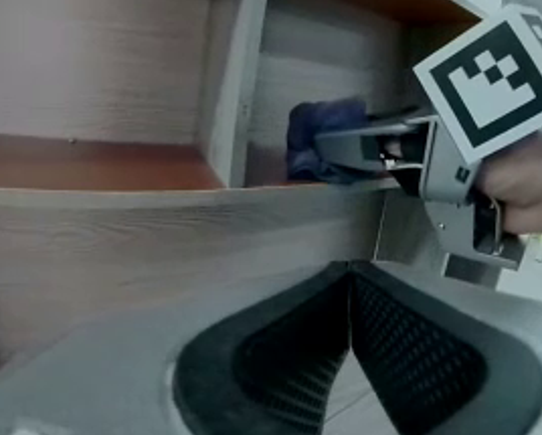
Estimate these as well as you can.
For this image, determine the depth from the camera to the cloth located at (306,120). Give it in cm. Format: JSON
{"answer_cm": 25.4}
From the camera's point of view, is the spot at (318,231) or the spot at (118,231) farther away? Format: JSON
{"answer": "spot at (318,231)"}
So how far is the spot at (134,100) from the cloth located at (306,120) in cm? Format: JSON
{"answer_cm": 17.6}
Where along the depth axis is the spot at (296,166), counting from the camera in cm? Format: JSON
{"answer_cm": 26.7}
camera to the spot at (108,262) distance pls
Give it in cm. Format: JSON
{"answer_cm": 35.8}
